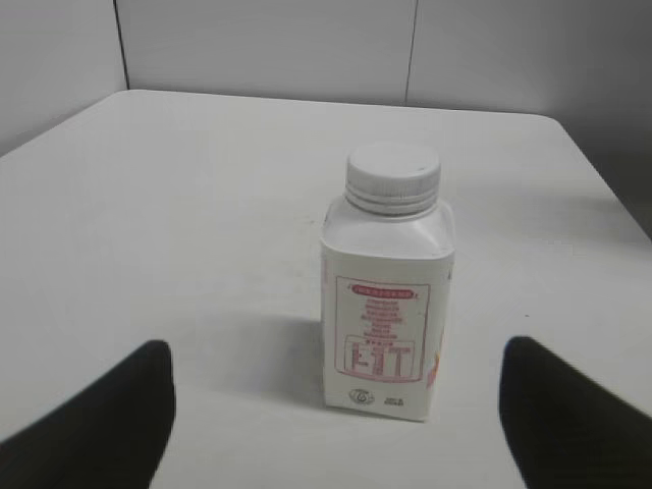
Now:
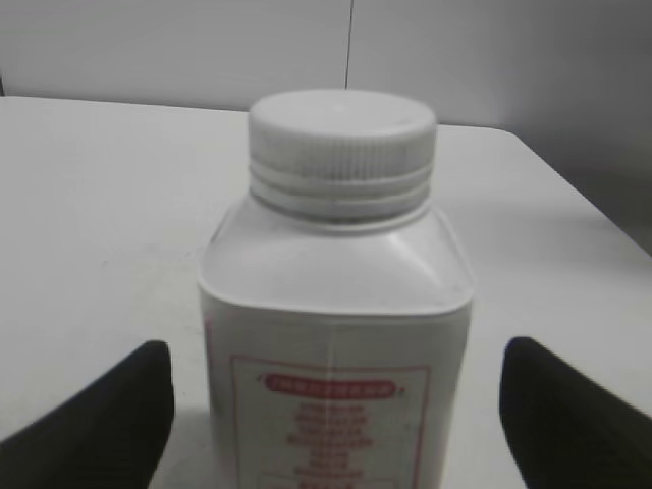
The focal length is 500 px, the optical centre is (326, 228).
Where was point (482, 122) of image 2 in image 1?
[529, 109]
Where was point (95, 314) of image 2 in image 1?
[232, 259]
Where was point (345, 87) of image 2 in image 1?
[407, 78]
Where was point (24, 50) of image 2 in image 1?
[147, 50]
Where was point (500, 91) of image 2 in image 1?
[546, 81]
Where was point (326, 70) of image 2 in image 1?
[391, 64]
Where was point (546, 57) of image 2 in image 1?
[590, 51]
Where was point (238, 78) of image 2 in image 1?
[316, 72]
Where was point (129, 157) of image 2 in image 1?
[235, 144]
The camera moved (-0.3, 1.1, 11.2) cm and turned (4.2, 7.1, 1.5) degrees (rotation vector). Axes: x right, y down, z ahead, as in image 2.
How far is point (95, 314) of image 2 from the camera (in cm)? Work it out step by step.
Match in image 1: (232, 259)
Lens distortion: small
With the camera's turn undone = (232, 259) rotated by (-4.2, -7.1, -1.5) degrees = (166, 301)
Shift in x = 166 - 95 = 71 px
Pixels from centre = 166 - 326 = -160 px
Depth = (focal length * move right - pixels from centre * move ahead) / shift = (500 * (-0.3) - (-160) * 11.2) / 71 = (-150 - (-1792)) / 71 = 1642 / 71 = 23.1 cm
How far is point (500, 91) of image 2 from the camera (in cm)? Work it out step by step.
Match in image 1: (546, 81)
Lens distortion: small
With the camera's turn undone = (546, 81) rotated by (-4.2, -7.1, -1.5) degrees = (469, 121)
Shift in x = 469 - 500 = -31 px
Pixels from centre = 469 - 326 = 143 px
Depth = (focal length * move right - pixels from centre * move ahead) / shift = (500 * (-0.3) - 143 * 11.2) / (-31) = (-150 - 1601.6) / (-31) = -1751.6 / (-31) = 56.5 cm
